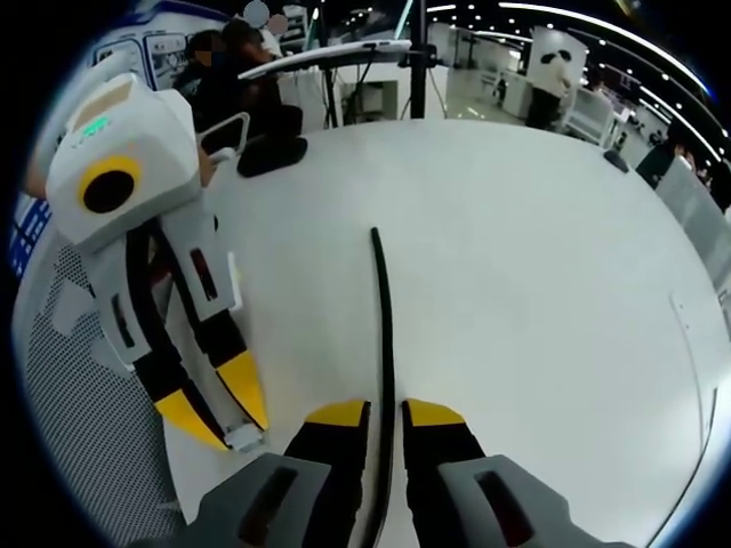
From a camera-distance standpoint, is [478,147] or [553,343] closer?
[553,343]

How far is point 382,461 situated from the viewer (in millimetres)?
103

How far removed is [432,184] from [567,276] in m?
0.16

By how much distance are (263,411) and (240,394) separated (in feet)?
0.06

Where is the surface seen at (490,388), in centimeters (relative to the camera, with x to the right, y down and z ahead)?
(6.8, 6.3, 12.4)

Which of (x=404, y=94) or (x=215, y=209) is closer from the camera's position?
(x=215, y=209)

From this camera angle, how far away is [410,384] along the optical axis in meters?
0.13

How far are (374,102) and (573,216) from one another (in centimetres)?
236.4

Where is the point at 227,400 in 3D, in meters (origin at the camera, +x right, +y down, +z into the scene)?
(-0.096, 0.076, 0.122)

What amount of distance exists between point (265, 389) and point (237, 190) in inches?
9.69

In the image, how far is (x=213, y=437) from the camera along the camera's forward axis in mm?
89

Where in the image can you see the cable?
(385, 314)

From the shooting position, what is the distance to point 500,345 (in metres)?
0.14

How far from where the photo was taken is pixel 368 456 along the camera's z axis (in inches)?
4.18

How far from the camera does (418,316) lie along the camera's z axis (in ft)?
0.50

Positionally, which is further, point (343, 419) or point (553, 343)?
point (553, 343)

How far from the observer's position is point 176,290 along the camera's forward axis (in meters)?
0.17

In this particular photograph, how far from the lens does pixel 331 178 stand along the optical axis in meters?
0.24
